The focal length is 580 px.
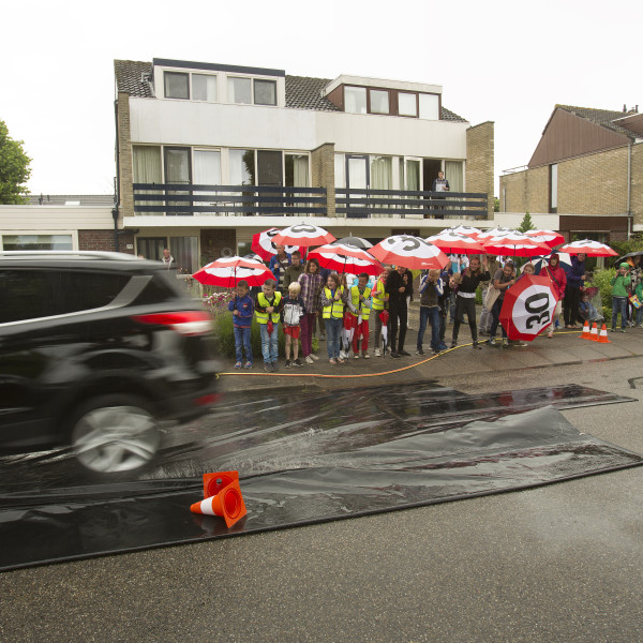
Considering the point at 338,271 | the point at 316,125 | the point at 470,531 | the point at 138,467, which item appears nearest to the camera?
the point at 470,531

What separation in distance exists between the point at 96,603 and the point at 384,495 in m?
2.23

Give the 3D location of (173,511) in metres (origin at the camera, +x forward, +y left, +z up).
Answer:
(4.28, 1.09, -1.40)

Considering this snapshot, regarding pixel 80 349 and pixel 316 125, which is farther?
pixel 316 125

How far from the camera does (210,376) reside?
5.01m

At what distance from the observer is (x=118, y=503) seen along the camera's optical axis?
14.3 feet

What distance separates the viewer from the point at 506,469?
5160 millimetres

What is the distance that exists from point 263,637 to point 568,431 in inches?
175

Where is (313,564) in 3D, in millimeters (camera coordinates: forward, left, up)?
(3645, 50, -1520)

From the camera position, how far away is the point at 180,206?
66.5 ft

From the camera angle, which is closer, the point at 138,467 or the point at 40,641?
the point at 40,641

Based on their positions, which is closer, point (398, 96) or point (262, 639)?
point (262, 639)

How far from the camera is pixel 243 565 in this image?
3.64 metres

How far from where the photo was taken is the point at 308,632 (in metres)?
2.96

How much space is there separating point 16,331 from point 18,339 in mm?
61

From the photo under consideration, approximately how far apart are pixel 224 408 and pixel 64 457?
8.04 ft

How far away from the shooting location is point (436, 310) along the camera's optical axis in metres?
11.7

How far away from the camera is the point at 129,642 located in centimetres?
289

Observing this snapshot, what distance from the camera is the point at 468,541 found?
392cm

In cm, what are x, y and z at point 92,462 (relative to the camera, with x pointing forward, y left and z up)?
(462, 182, -112)

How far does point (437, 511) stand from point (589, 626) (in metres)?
1.50

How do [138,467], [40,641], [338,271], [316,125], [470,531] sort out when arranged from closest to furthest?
[40,641]
[470,531]
[138,467]
[338,271]
[316,125]

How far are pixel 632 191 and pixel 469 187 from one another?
11211mm
